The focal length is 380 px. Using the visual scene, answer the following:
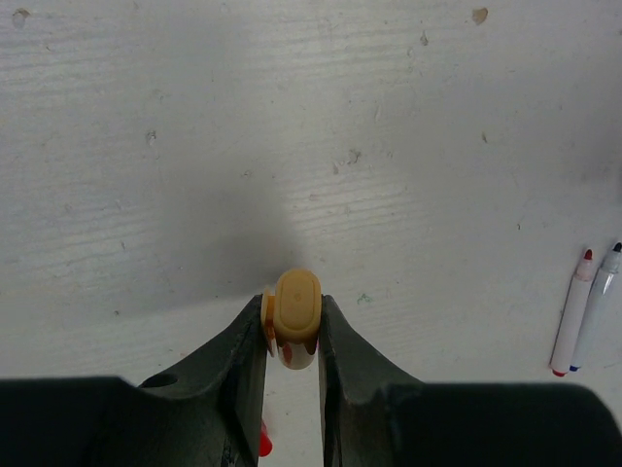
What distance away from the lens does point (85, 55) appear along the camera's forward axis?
0.374 feet

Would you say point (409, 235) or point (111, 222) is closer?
point (111, 222)

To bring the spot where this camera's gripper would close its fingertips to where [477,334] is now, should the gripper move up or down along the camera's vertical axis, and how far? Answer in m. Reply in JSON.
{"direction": "down", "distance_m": 0.030}

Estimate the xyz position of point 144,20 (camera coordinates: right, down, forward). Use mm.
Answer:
(-53, -66, 115)

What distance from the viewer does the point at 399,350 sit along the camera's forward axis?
0.201 meters

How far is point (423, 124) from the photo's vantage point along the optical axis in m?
0.152

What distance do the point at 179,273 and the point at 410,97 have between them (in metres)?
0.114

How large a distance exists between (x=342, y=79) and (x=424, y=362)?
0.155m

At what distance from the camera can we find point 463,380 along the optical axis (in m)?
0.226

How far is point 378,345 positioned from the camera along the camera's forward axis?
196 millimetres

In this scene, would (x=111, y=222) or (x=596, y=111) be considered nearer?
(x=111, y=222)

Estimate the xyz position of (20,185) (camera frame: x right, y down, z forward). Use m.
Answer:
(-0.098, -0.017, 0.124)

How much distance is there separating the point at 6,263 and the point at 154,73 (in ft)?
0.279

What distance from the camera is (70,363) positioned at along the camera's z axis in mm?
155

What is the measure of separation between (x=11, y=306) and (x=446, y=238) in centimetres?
18.1

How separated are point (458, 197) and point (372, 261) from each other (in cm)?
4.8

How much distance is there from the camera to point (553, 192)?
185 mm

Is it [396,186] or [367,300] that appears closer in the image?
[396,186]

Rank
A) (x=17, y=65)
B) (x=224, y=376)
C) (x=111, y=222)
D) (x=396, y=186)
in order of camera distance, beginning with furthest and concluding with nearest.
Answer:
(x=396, y=186)
(x=111, y=222)
(x=17, y=65)
(x=224, y=376)

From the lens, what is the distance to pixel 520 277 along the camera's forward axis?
20.3cm

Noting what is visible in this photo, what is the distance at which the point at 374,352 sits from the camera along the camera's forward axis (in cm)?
9.1

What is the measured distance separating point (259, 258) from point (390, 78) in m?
0.087

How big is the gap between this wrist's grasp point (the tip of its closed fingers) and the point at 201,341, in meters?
0.051

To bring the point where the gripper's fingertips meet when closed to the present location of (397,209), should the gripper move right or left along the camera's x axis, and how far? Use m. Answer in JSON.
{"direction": "right", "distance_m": 0.043}

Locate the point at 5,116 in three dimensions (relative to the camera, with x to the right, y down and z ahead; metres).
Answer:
(-0.096, -0.037, 0.115)

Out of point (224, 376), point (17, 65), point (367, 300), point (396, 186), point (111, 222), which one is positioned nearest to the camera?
point (224, 376)

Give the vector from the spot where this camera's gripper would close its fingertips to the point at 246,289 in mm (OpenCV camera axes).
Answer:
(-22, -2, 14)
